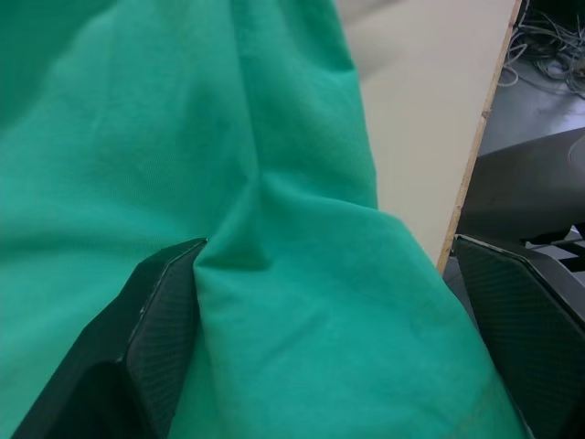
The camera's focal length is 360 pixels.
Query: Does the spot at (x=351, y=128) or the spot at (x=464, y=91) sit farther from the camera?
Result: spot at (x=464, y=91)
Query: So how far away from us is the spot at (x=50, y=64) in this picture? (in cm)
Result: 10.3
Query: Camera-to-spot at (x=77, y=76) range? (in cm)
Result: 10.2
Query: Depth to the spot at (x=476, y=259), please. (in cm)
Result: 8.7
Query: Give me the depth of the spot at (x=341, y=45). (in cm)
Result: 10.3
